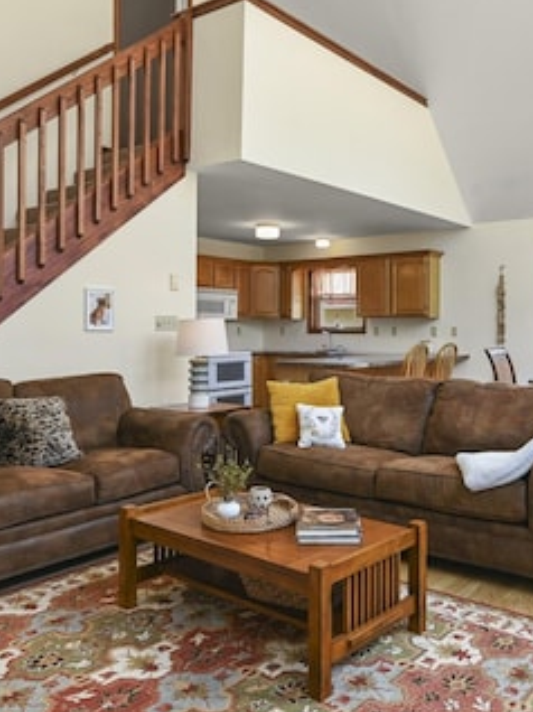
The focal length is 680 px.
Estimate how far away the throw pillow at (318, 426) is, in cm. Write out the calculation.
Endpoints: (297, 425), (344, 425)
Real size ≈ 28.5 cm
Size in the image = 344 − 297 = 47 px
Depth = focal length × real size ÷ size in the image = 680 × 28.5 ÷ 47 = 412.3 cm
